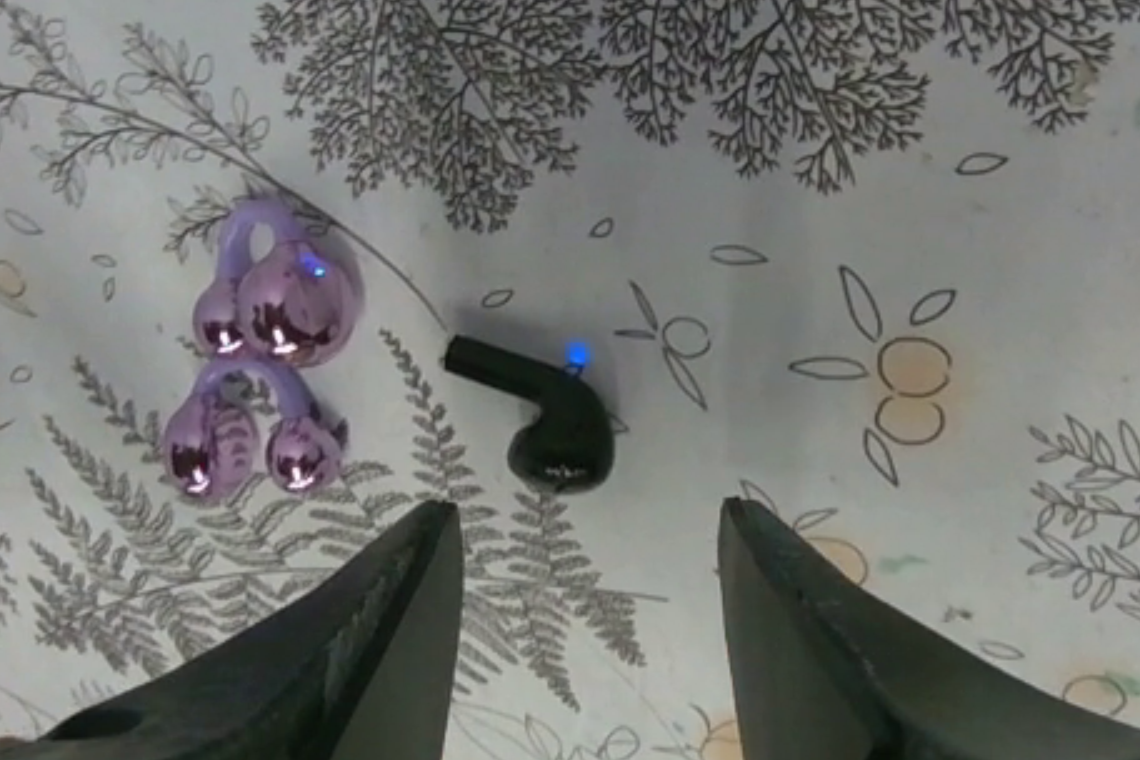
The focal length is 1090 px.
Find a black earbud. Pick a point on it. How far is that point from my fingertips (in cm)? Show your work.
Where the fingertips would meet: at (589, 528), depth ≈ 14.9 cm
Black earbud: at (566, 438), depth ≈ 16.2 cm
Forward = object depth - fingertip depth = 16.2 - 14.9 = 1.3 cm
Right of the fingertips ≈ -0.4 cm
Down from the fingertips ≈ -1.2 cm
Straight-line distance = √(forward² + right² + down²) = √(1.3² + (-0.4)² + (-1.2)²) = 1.8 cm
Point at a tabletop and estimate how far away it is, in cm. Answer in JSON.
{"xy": [1076, 158], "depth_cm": 12.5}
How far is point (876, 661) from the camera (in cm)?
8.9
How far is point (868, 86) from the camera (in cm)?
13.0
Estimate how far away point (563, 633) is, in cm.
19.1
